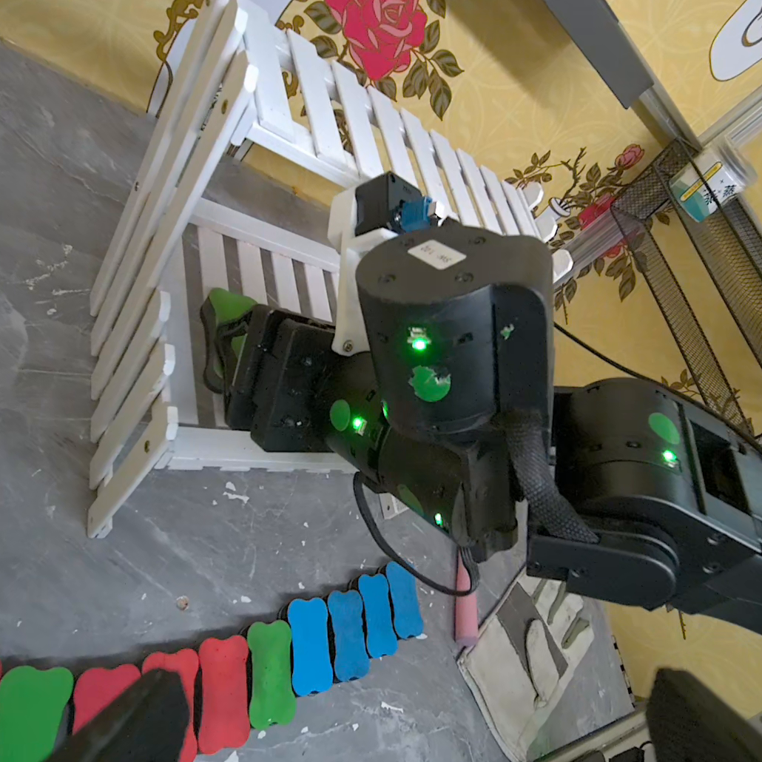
- the blue eraser seen at (x=305, y=610) side relative to gripper (left/right): left
- the blue eraser seen at (x=305, y=610) distance from lens (centimeters): 43.4
